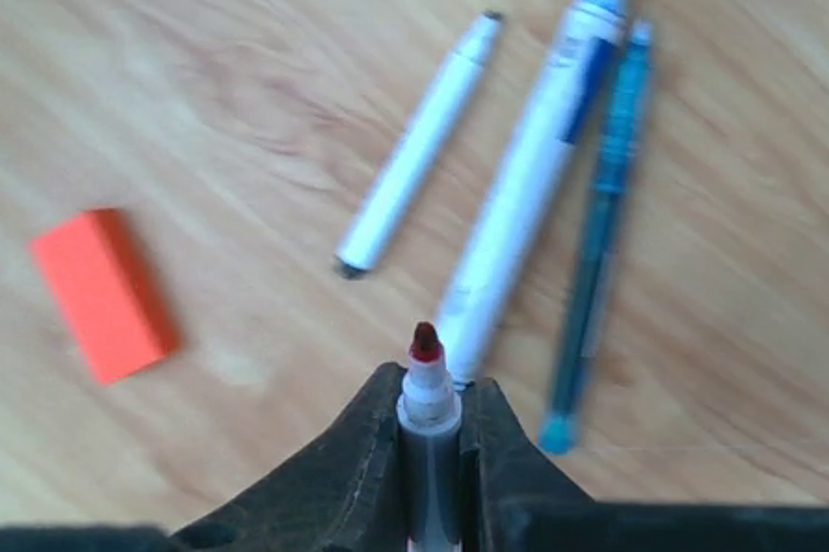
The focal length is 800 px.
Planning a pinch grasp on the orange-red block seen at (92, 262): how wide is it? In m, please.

About 0.029 meters

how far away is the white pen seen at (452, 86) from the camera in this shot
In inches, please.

About 8.7 inches

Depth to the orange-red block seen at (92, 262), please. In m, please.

About 0.243 meters

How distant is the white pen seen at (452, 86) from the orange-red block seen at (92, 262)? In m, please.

About 0.123 meters

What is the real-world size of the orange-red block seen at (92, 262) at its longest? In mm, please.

About 50 millimeters

